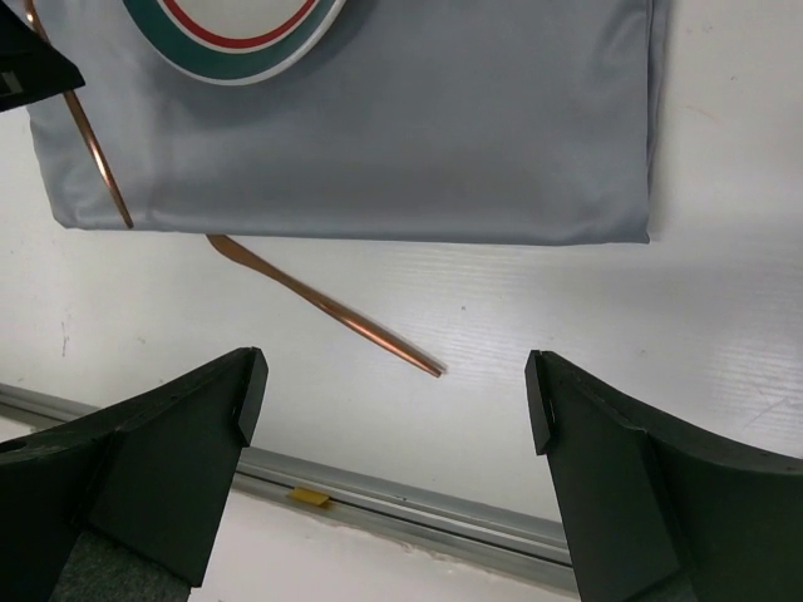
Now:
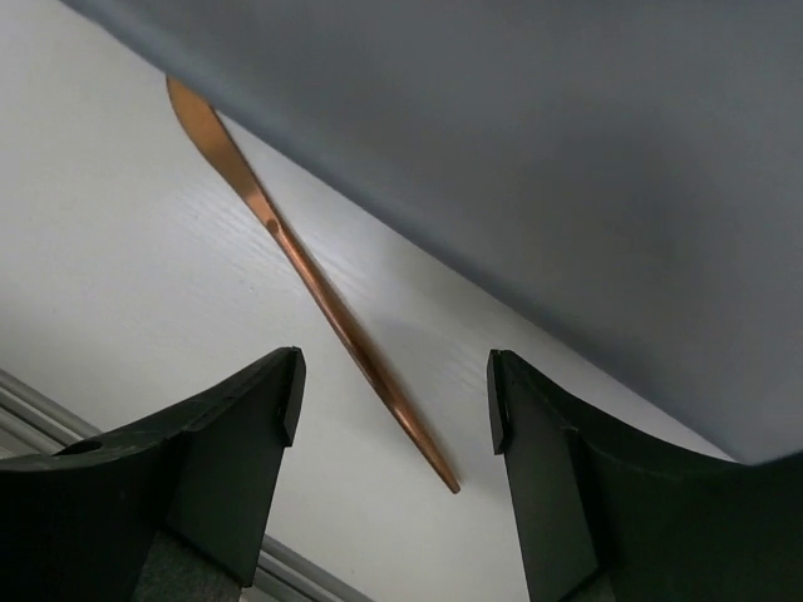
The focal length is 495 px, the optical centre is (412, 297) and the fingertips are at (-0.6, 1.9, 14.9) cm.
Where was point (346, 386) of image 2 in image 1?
[348, 341]
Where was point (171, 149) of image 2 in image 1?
[222, 267]
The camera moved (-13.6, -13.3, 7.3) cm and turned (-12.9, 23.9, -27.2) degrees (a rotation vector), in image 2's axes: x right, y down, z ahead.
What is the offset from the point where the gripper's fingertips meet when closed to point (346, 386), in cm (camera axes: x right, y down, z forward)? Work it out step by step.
In image 1: (348, 341)
Lens distortion: small
Without the rotation = (348, 341) rotated by (12.9, -23.9, 27.2) degrees = (129, 134)
Parallax in y = 134 - 386 = -252 px
Pixels from centre = 134 - 297 = -163 px
Depth = (focal length * move down - pixels from centre * move ahead) / parallax = (495 * (-13.3) - (-163) * 7.3) / (-252) = (-6583.5 - (-1189.9)) / (-252) = -5393.6 / (-252) = 21.4 cm
Right of the camera = (x - centre x) * depth / focal length = (346 - 412) * 21.4 / 495 = -2.9 cm
Down from the camera = (y - centre y) * depth / focal length = (386 - 297) * 21.4 / 495 = 3.8 cm
Offset = (right, down, depth) - fingertips = (-2.9, 3.8, 21.4) - (-0.6, 1.9, 14.9) = (-2.3, 1.9, 6.5) cm
Is that point where the fingertips would close? no
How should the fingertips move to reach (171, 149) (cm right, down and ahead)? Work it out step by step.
In image 1: (222, 267)
Lens distortion: small
Without the rotation = (222, 267) rotated by (12.9, -23.9, 27.2) degrees = (-13, -54)
Parallax in y = -54 - 149 = -203 px
Pixels from centre = -54 - 297 = -351 px
Depth = (focal length * move down - pixels from centre * move ahead) / parallax = (495 * (-13.3) - (-351) * 7.3) / (-203) = (-6583.5 - (-2562.3)) / (-203) = -4021.2 / (-203) = 19.8 cm
Right of the camera: about -9.8 cm
Down from the camera: about -6.0 cm
Offset = (right, down, depth) - fingertips = (-9.8, -6.0, 19.8) - (-0.6, 1.9, 14.9) = (-9.2, -7.9, 4.9) cm
Is that point where the fingertips would close? no
